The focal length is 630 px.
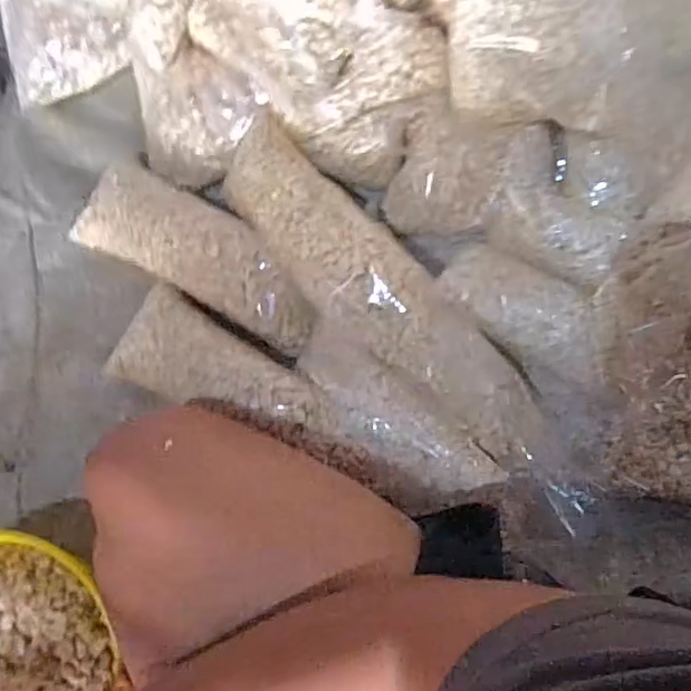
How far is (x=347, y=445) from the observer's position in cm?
50.9

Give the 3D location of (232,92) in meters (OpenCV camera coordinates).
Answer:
(-0.090, -0.206, 0.559)

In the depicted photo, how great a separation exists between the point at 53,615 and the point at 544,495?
1.297 feet

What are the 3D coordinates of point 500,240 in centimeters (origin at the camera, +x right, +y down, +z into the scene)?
(13.1, -8.5, 52.8)

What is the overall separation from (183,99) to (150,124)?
0.136ft

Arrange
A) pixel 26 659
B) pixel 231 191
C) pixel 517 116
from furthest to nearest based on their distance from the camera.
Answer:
1. pixel 231 191
2. pixel 517 116
3. pixel 26 659

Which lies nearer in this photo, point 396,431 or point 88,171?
point 396,431

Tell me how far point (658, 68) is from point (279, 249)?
336 mm

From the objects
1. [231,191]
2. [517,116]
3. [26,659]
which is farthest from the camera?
[231,191]

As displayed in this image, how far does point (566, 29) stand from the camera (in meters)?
0.50

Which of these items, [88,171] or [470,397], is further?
[88,171]

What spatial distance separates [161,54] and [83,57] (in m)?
0.11

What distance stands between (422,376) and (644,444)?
189 mm

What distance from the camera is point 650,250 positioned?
1.557 ft

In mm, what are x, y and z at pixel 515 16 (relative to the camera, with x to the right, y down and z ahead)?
(132, -248, 503)

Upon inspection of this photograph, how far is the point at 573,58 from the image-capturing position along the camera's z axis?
0.50 metres

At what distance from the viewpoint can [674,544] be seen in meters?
0.49

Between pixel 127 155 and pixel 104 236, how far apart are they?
0.294 feet

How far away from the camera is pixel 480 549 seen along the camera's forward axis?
1.643 ft

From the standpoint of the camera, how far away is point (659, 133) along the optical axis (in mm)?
528

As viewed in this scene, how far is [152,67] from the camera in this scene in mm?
575

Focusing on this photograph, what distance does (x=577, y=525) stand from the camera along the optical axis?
499 mm

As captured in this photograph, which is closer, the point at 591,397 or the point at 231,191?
the point at 591,397
